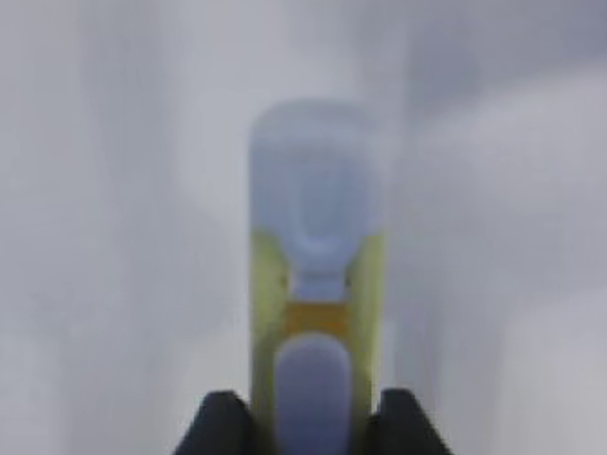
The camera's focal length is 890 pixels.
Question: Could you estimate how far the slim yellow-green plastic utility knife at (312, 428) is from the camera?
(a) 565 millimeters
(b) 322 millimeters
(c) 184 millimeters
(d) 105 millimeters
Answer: (d)

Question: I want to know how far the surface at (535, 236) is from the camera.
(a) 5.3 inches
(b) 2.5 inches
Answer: (a)

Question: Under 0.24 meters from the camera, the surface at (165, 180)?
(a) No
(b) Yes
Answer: (b)

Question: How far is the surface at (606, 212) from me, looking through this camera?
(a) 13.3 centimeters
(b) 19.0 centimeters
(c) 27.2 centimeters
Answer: (a)

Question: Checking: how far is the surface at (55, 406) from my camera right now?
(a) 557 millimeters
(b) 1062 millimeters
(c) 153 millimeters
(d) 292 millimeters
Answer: (c)

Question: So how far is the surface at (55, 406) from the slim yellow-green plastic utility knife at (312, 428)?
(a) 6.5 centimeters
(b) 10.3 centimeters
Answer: (a)

